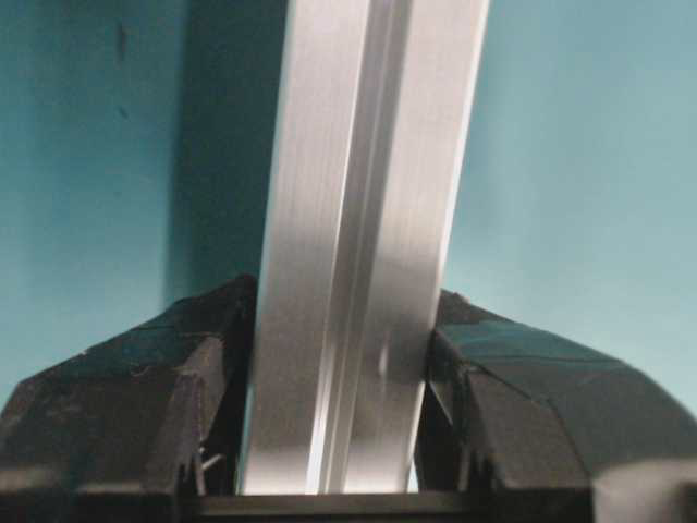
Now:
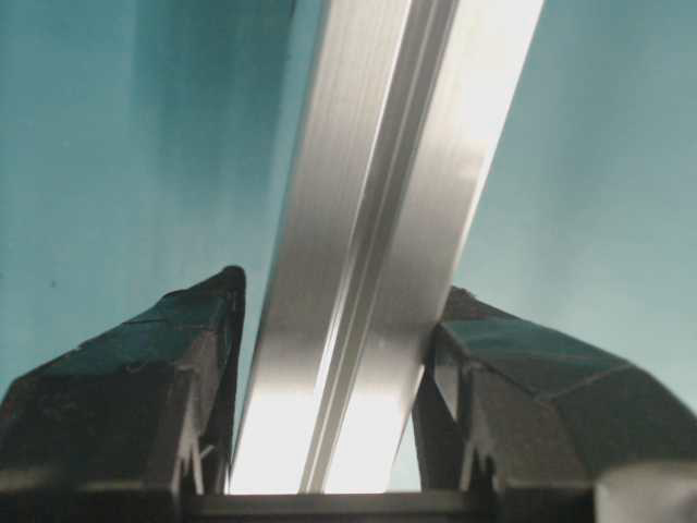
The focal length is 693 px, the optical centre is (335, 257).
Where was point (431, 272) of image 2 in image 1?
moved
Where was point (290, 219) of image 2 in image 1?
moved
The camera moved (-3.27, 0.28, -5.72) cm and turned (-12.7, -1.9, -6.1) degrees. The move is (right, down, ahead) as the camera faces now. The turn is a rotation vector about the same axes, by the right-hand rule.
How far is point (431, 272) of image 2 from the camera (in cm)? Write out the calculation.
Match in image 1: it moved, so can't triangulate
Estimated depth ≈ 11.6 cm
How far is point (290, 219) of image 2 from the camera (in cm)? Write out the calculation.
Match in image 1: it moved, so can't triangulate
Estimated depth ≈ 11.2 cm
